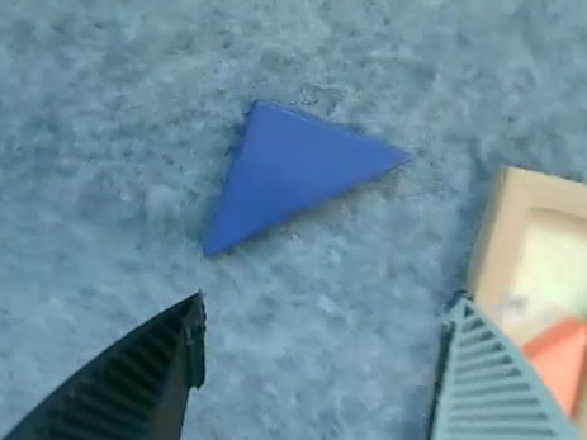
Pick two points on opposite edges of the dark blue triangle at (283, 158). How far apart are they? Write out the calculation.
Physical size ≈ 3.3 cm
Opposite edges: (256, 101), (308, 208)
Size in the image = √((308 − 256)² + (208 − 101)²) = 119 px
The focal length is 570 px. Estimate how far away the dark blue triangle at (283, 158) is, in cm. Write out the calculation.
Depth = focal length × physical size ÷ size in the image = 570 × 3.3 ÷ 119 = 15.8 cm
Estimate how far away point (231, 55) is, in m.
0.164
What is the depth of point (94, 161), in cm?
16.8
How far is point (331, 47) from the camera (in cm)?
16.4
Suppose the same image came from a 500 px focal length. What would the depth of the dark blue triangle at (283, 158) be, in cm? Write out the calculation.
Depth = focal length × physical size ÷ size in the image = 500 × 3.3 ÷ 119 = 13.9 cm
